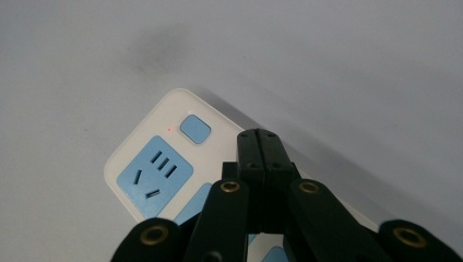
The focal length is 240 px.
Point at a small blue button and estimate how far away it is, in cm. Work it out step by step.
Position in the image: (194, 128)
Opposite edges: (188, 137), (202, 121)
Size in the image = √((202 - 188)² + (137 - 121)²) = 21 px
Actual size ≈ 1.1 cm
Distance from the camera = focal length · actual size / size in the image = 240 · 1.1 / 21 = 12.6 cm
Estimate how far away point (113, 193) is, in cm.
16.0
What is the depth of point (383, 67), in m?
0.141
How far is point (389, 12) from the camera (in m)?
0.153
